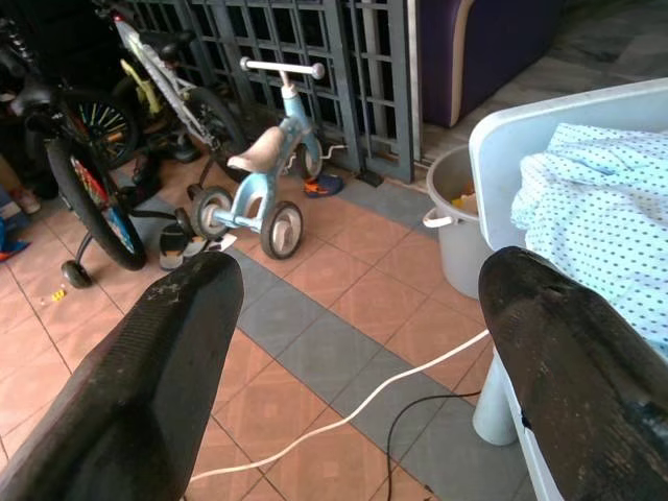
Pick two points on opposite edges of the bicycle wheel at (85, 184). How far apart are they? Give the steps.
Actual size ≈ 40.5 cm
Endpoints: (54, 140), (142, 265)
Size in the image = √((142 − 54)² + (265 − 140)²) = 153 px
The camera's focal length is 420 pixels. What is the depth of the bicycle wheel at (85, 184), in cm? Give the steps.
Depth = focal length × actual size ÷ size in the image = 420 × 40.5 ÷ 153 = 111.2 cm
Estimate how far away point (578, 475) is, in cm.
6.7
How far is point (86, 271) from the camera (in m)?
1.276
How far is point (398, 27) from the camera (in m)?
1.091
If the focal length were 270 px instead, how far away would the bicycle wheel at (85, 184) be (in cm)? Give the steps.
Depth = focal length × actual size ÷ size in the image = 270 × 40.5 ÷ 153 = 71.5 cm
